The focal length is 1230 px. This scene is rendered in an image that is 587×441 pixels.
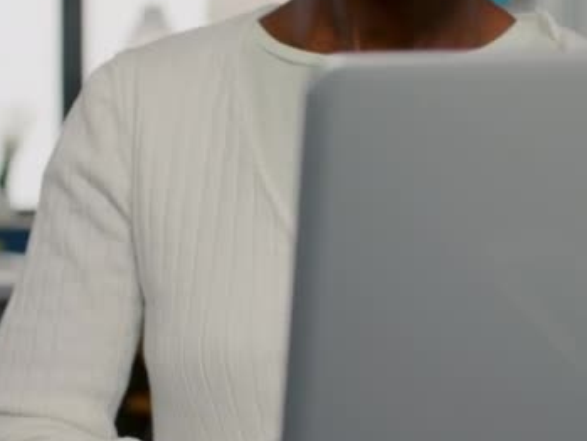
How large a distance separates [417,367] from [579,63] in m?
0.08

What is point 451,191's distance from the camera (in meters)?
0.30

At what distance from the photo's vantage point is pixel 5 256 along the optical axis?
4.97 metres

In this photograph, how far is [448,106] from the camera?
11.8 inches

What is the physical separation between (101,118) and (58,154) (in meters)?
0.03

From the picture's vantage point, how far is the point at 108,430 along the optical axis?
0.69 metres

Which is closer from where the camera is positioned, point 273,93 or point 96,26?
point 273,93

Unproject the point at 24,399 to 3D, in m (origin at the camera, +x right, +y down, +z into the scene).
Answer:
(-0.15, 0.10, 0.66)

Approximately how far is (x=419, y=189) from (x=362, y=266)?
0.08 feet

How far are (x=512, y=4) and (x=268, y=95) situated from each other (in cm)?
300

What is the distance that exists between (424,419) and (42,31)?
17.5ft

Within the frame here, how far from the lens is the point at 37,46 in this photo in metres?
5.44

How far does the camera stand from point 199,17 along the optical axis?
5515mm

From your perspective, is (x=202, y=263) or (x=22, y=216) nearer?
(x=202, y=263)

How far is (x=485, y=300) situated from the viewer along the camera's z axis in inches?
12.1

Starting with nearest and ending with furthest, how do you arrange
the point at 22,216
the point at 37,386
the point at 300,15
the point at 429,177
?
the point at 429,177
the point at 37,386
the point at 300,15
the point at 22,216

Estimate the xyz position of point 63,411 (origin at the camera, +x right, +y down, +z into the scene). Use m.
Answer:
(-0.12, 0.10, 0.66)

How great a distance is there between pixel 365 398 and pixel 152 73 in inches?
19.1

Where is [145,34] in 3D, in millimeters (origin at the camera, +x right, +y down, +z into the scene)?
(-486, -610, 4028)

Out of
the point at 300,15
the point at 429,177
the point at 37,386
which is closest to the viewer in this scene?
the point at 429,177

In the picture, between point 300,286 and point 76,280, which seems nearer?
point 300,286

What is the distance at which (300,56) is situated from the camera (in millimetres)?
769

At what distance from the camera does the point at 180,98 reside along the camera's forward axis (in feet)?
2.47
